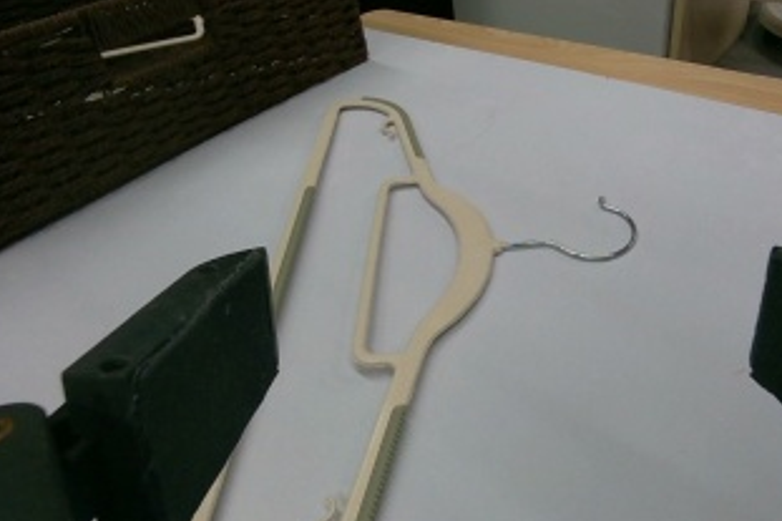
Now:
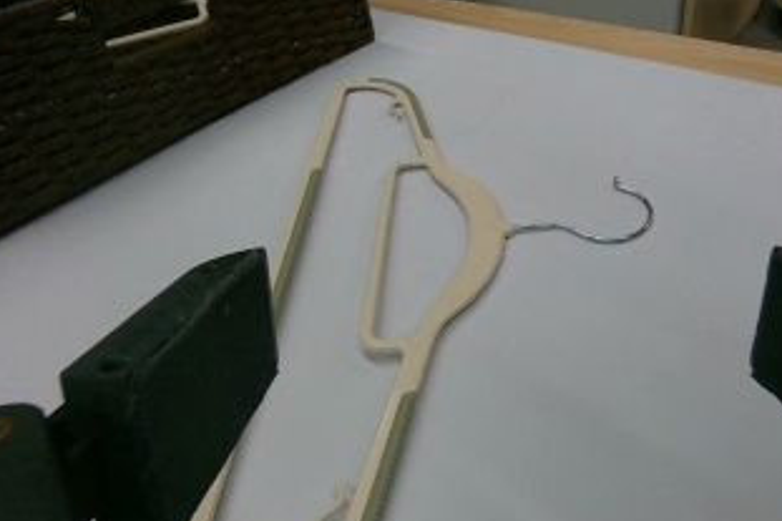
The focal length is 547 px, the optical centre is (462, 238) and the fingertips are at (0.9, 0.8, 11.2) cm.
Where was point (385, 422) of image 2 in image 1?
[376, 435]
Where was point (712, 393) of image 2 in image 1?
[702, 401]
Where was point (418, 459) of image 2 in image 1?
[409, 470]
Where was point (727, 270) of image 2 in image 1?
[710, 286]
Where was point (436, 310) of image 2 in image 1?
[427, 326]
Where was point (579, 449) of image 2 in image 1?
[568, 457]
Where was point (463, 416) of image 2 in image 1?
[453, 428]
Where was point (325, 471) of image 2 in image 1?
[318, 483]
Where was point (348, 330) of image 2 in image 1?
[340, 346]
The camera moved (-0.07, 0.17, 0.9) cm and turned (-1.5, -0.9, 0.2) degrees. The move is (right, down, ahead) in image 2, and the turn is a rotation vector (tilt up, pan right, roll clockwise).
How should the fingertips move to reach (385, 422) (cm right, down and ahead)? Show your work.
In image 1: (376, 435)
Lens distortion: small
With the camera's turn undone = (376, 435) rotated by (1.5, 0.9, -0.2) degrees = (386, 419)
Parallax in y = 419 - 422 = -3 px, too small to triangulate
Depth by eye: about 21.9 cm
Right of the camera = (x - centre x) * depth / focal length = (385 - 462) * 21.9 / 547 = -3.1 cm
Down from the camera = (y - centre y) * depth / focal length = (422 - 238) * 21.9 / 547 = 7.4 cm
From the fingertips = (right, down, depth) - fingertips = (-3.1, 7.4, 21.9) - (0.9, 0.8, 11.2) = (-4.0, 6.6, 10.7) cm
Between the fingers? no
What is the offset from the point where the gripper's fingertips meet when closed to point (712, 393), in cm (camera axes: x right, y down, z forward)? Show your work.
In image 1: (702, 401)
Lens distortion: small
With the camera's turn undone = (702, 401) rotated by (1.5, 0.9, -0.2) degrees = (711, 386)
Parallax in y = 386 - 393 = -7 px, too small to triangulate
Depth by eye: about 21.5 cm
Right of the camera = (x - centre x) * depth / focal length = (712 - 462) * 21.5 / 547 = 9.8 cm
Down from the camera = (y - centre y) * depth / focal length = (393 - 238) * 21.5 / 547 = 6.1 cm
From the fingertips = (right, down, depth) - fingertips = (9.8, 6.1, 21.5) - (0.9, 0.8, 11.2) = (8.9, 5.3, 10.3) cm
Between the fingers? no
